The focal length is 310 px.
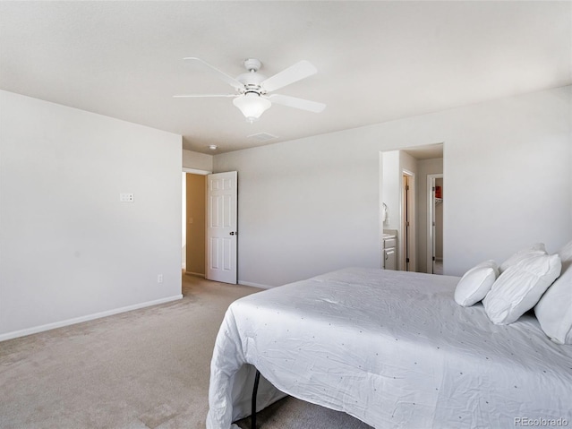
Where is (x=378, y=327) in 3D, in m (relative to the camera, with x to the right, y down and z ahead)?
(0.43, 0.53, 1.44)

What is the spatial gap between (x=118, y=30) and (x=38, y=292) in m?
2.85

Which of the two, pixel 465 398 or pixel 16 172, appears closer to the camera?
pixel 465 398

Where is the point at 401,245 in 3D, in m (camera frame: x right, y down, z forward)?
(2.01, 0.55, 5.37)

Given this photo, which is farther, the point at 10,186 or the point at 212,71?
the point at 10,186

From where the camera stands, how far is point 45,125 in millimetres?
3362

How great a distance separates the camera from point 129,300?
13.4 feet

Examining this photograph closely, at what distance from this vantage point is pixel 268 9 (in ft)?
6.20

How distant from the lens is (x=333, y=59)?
2.47 meters

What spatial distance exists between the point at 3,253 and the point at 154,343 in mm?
1771

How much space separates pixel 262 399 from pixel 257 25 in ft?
7.97

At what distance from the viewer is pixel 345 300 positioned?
1880mm

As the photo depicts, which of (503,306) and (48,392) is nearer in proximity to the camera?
(503,306)

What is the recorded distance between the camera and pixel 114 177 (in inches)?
155

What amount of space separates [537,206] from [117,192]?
4.79 meters

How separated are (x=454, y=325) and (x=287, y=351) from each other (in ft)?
2.67

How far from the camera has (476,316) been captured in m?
1.55

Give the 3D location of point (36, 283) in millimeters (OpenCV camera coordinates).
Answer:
(-2660, 734, 3281)

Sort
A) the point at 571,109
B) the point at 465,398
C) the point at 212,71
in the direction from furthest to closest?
the point at 571,109 > the point at 212,71 > the point at 465,398

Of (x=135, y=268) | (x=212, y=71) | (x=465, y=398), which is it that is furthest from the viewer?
(x=135, y=268)

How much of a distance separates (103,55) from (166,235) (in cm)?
267

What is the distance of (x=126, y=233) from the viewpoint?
4.07m

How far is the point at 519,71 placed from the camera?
2.69 metres
